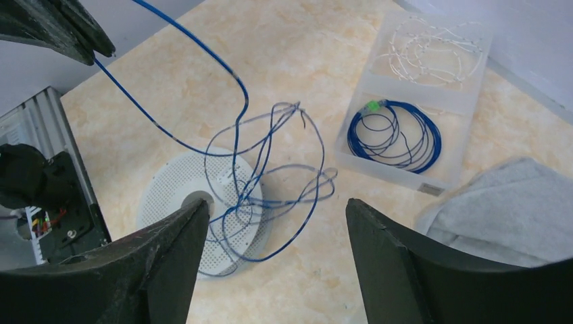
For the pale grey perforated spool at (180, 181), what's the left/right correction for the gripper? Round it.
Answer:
Close to 0.16 meters to the left.
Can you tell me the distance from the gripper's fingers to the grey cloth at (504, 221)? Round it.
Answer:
Looks like 0.35 meters.
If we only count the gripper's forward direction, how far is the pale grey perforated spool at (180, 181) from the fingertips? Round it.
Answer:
0.19 meters ahead.
